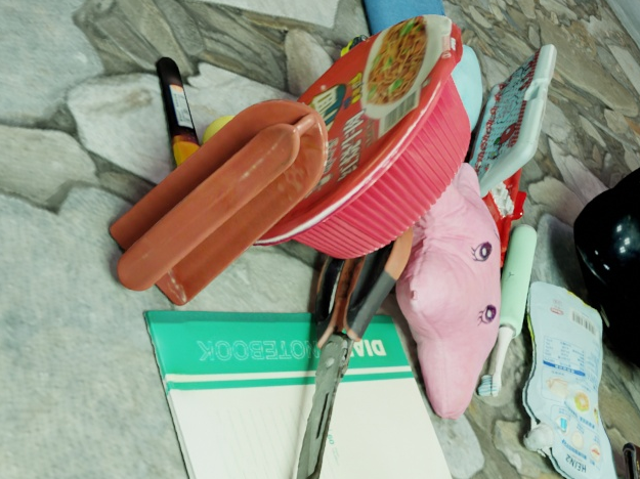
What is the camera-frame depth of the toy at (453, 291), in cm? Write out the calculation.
Opposite edges: (458, 170), (456, 419)
True size across the line of sight ≈ 18.4 cm
Size in the image = sqrt((458 - 456)^2 + (419 - 170)^2) = 249 px
Focal length ≈ 940 px
Depth = focal length * true size / size in the image = 940 * 18.4 / 249 = 69.5 cm
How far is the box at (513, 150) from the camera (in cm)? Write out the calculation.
Opposite edges: (549, 45), (501, 264)
True size across the line of sight ≈ 20.7 cm
Size in the image = sqrt((549 - 501)^2 + (264 - 45)^2) = 224 px
Depth = focal length * true size / size in the image = 940 * 20.7 / 224 = 86.9 cm
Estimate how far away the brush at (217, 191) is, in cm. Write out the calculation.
Opposite edges: (121, 284), (317, 113)
True size across the line of sight ≈ 14.8 cm
Size in the image = sqrt((317 - 121)^2 + (284 - 113)^2) = 260 px
Depth = focal length * true size / size in the image = 940 * 14.8 / 260 = 53.5 cm
